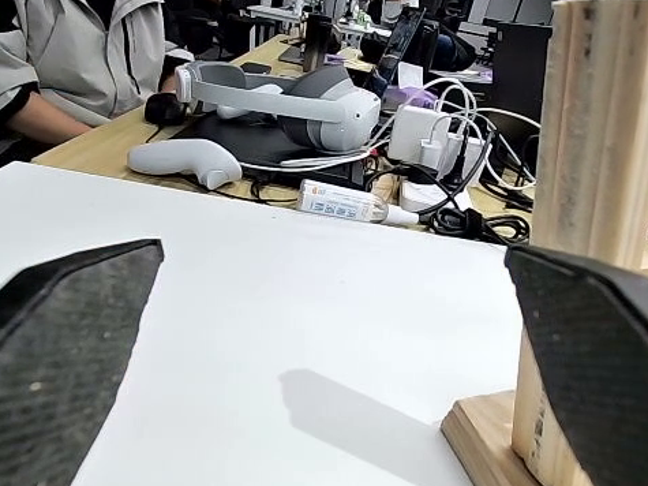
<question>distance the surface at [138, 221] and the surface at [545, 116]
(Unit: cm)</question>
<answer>It's about 34.9 cm.</answer>
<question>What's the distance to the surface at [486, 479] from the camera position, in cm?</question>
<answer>I'd estimate 20.2 cm.</answer>
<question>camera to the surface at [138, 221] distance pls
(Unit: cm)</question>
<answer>Its depth is about 38.9 cm.</answer>
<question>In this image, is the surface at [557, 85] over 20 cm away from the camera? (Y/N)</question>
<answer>N.</answer>
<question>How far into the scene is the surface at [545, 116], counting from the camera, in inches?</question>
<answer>Close to 5.9 in.</answer>
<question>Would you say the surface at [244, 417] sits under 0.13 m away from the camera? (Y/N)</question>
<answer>N.</answer>
